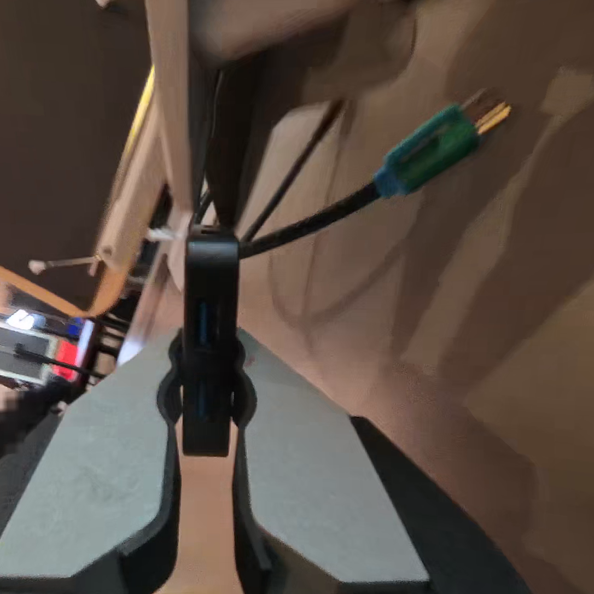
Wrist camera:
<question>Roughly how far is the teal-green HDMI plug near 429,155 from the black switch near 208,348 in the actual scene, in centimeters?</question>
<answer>11.0</answer>
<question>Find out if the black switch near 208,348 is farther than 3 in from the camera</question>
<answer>yes</answer>
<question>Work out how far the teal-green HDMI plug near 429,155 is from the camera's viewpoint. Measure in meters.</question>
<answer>0.176</answer>
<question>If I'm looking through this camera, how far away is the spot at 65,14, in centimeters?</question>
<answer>39.1</answer>
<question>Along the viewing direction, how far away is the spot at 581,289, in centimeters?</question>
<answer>12.3</answer>
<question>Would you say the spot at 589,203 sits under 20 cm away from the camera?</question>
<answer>yes</answer>
